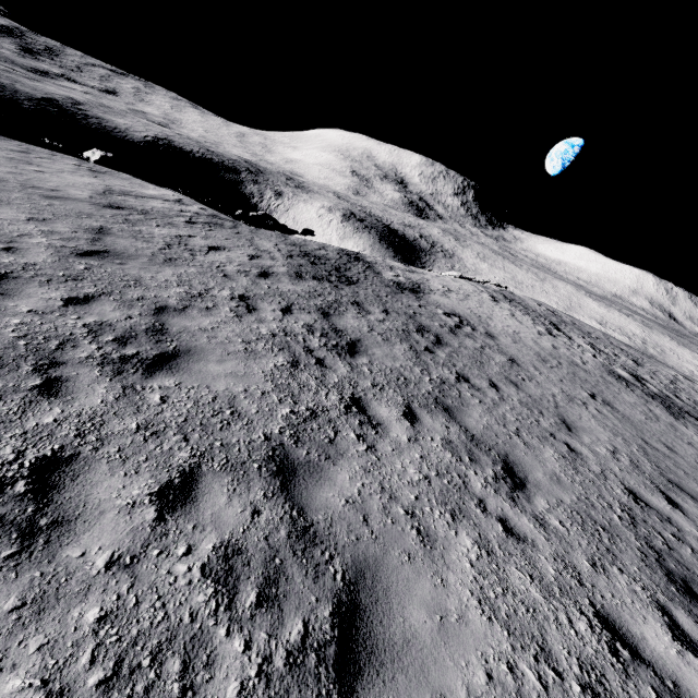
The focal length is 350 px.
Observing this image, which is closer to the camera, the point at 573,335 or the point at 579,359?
the point at 579,359

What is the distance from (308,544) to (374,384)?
12.7 ft

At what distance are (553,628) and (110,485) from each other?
4.49 metres

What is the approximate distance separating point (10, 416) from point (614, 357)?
26.1 meters

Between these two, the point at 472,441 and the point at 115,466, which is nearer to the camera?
the point at 115,466

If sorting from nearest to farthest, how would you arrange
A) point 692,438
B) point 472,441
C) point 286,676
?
point 286,676
point 472,441
point 692,438

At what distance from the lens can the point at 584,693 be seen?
305cm

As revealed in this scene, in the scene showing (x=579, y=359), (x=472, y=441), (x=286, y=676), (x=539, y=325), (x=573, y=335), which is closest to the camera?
(x=286, y=676)

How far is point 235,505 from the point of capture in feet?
11.2

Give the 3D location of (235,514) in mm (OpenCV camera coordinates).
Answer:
(-1084, 1572, 3320)

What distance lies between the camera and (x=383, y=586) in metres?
3.26

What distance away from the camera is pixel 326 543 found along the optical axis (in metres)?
3.44

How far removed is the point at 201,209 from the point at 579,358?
1885 centimetres

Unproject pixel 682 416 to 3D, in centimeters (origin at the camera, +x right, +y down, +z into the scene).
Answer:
(1359, 274, 1423)

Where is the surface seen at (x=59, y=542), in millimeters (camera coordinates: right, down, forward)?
(-2116, 1415, 2551)

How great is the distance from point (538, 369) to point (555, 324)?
14.0m

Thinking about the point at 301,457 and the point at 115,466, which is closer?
the point at 115,466

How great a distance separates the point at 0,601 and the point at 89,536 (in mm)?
556

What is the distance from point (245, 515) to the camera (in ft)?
11.0

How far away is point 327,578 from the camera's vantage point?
10.2ft

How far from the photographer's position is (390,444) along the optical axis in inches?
212

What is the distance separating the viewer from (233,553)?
2988 millimetres

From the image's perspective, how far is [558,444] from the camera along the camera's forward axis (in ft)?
25.1
